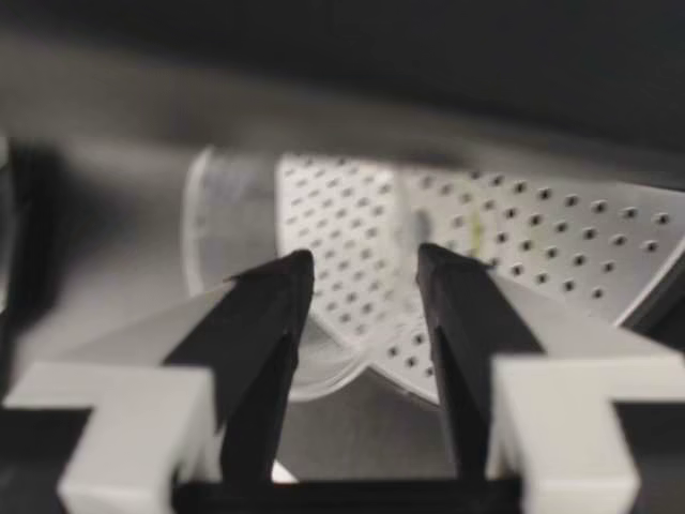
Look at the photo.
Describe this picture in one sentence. A black and white gripper reaches toward a clear, cup-like object beside a light metal surface full of small holes, with a blurry bar across the top.
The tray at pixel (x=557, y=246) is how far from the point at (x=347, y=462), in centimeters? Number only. 15.6
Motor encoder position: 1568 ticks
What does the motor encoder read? The motor encoder reads 1568 ticks.
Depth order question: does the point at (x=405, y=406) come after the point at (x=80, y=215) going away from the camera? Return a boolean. false
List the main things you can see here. Gripper fingers, clear cup-like object, perforated metal surface, blurry grey bar
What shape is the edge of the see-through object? Curved and rounded
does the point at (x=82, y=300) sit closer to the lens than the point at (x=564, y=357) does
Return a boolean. false
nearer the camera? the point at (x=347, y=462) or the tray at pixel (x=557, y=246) tray at pixel (x=557, y=246)
